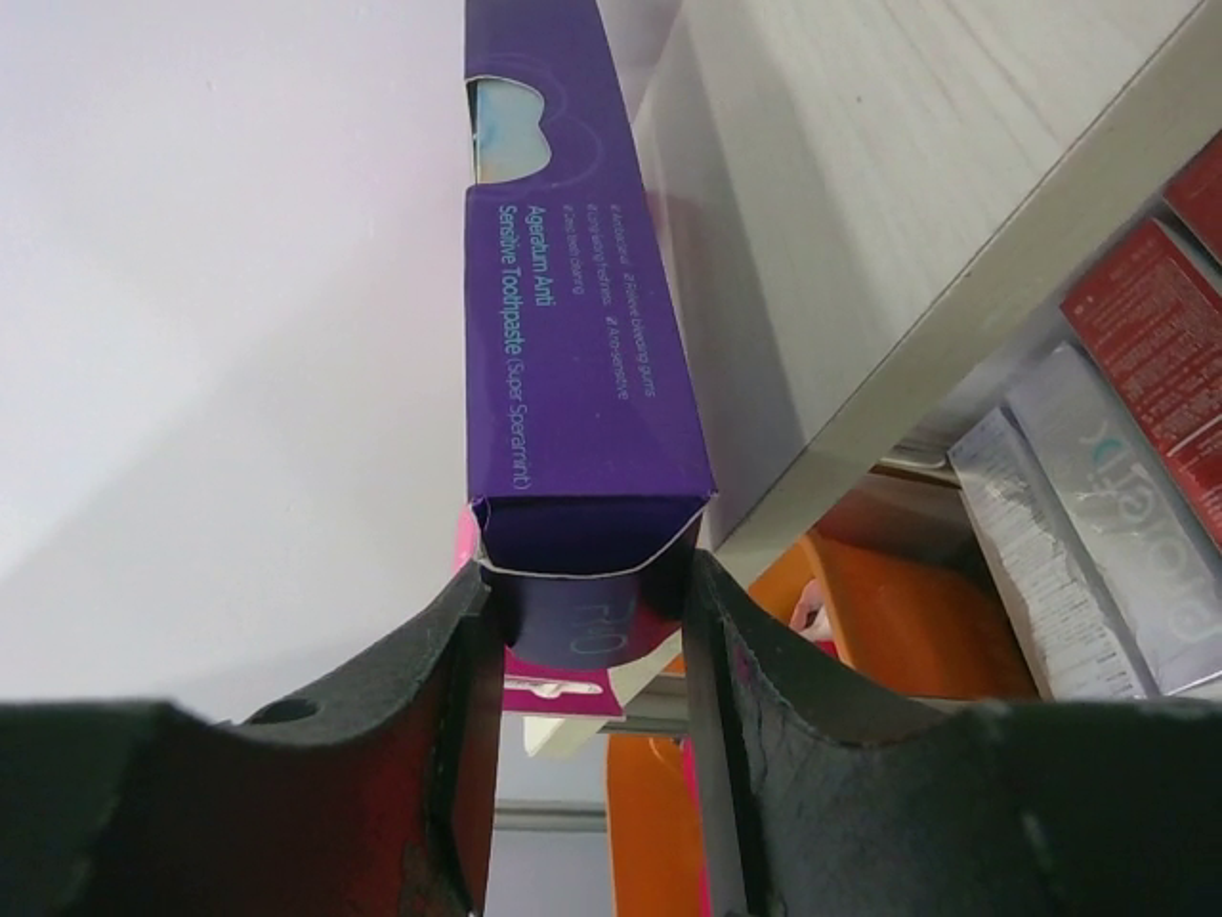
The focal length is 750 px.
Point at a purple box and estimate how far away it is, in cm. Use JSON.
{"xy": [587, 459], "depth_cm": 11.2}
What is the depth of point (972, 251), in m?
0.104
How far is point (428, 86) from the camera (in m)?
0.287
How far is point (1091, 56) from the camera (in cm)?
8.9
